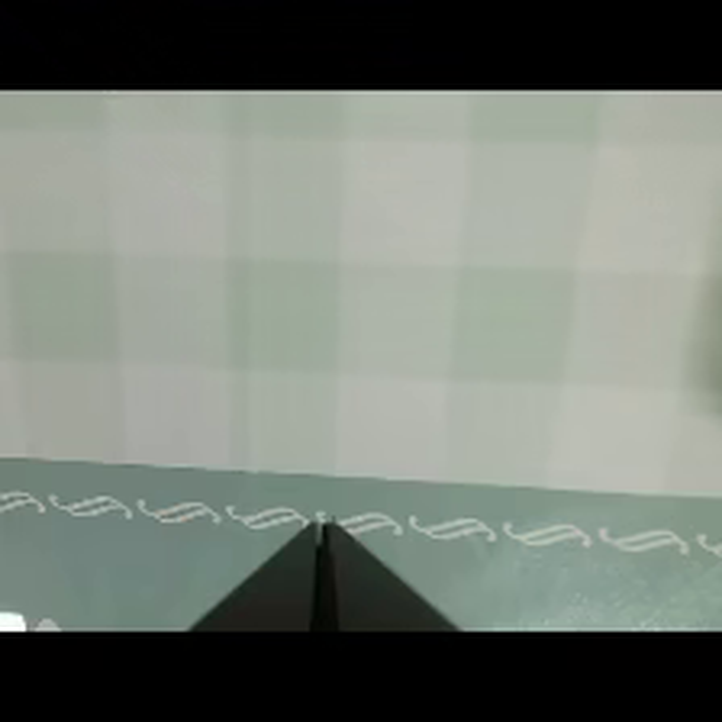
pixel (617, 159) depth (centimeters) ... 24.0
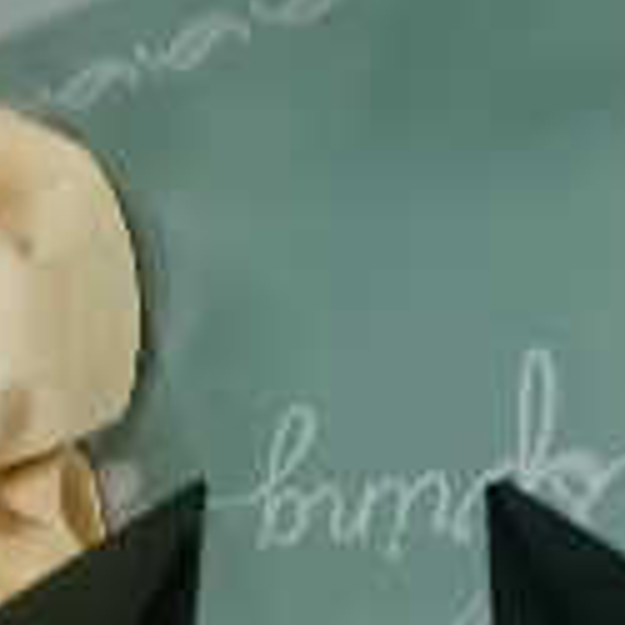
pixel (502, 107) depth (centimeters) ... 23.0
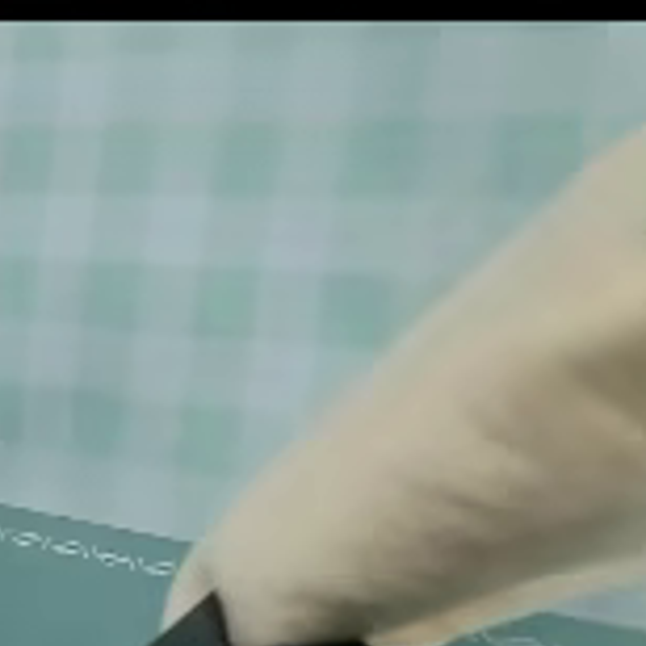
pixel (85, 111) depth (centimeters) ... 58.0
